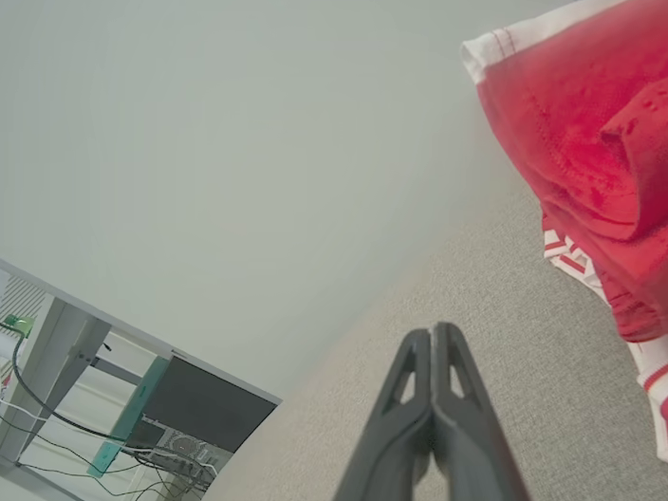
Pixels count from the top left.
Operator: Depth order question: does the spot at pixel (544, 260) come after the spot at pixel (43, 28) going away from the camera? Answer in JSON.
Robot: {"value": false}
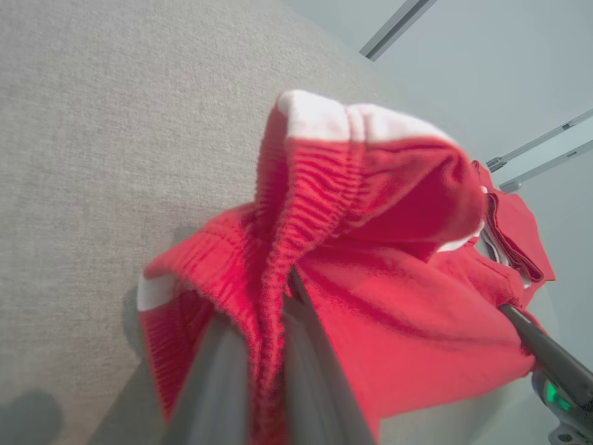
Operator: Depth order question: does the spot at pixel (319, 82) come after the spot at pixel (109, 63) going away from the camera? Answer in JSON.
Robot: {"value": true}
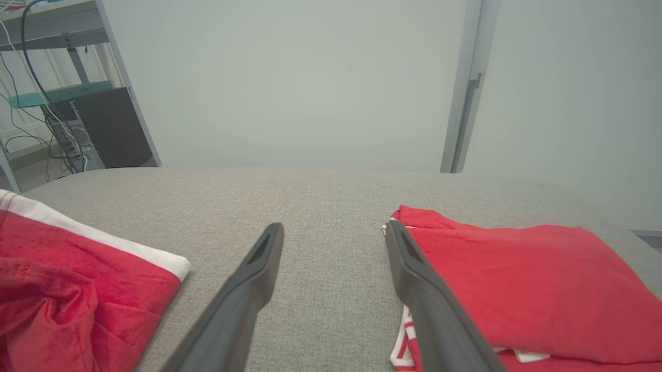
Operator: Depth order question: does the spot at pixel (164, 310) come after the spot at pixel (337, 93) going away from the camera? Answer in JSON.
Robot: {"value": false}
